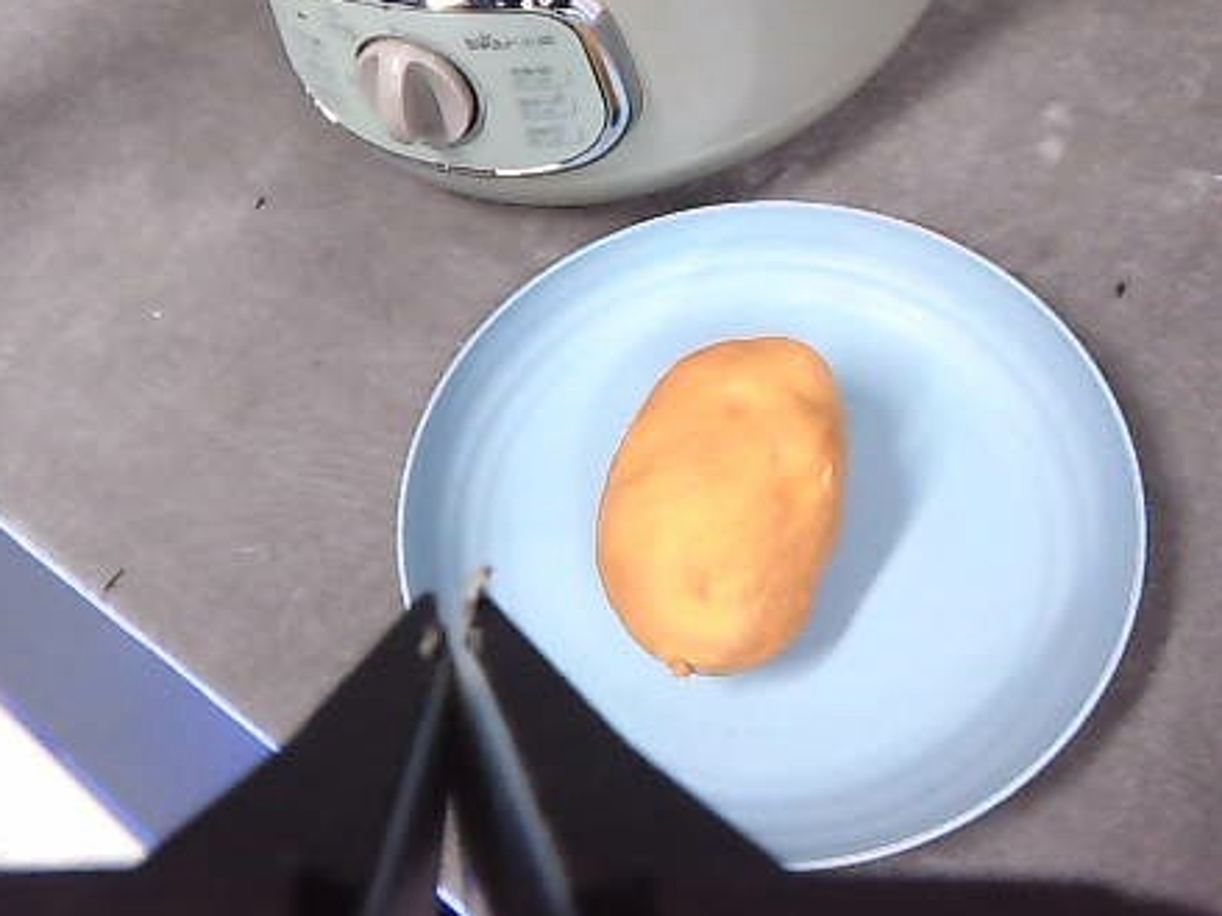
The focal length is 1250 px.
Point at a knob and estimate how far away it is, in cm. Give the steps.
Position in the image: (421, 96)
Edge pixels: (381, 36), (452, 142)
Apparent size = √((452 - 381)² + (142 - 36)²) = 128 px
True size ≈ 3.9 cm
Depth = focal length × true size / apparent size = 1250 × 3.9 / 128 = 38.1 cm
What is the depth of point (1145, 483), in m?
0.34
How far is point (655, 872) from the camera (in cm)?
7.8
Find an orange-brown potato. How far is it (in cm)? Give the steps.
Position in the image: (719, 513)
Edge pixels: (703, 672), (738, 340)
Apparent size = √((738 - 703)² + (672 - 340)²) = 334 px
True size ≈ 8.8 cm
Depth = focal length × true size / apparent size = 1250 × 8.8 / 334 = 32.9 cm
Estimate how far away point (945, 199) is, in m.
0.41
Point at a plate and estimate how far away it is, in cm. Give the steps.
Position in the image: (961, 650)
Edge pixels: (516, 296), (1089, 707)
Apparent size = √((1089 - 516)² + (707 - 296)²) = 705 px
True size ≈ 19.9 cm
Depth = focal length × true size / apparent size = 1250 × 19.9 / 705 = 35.3 cm
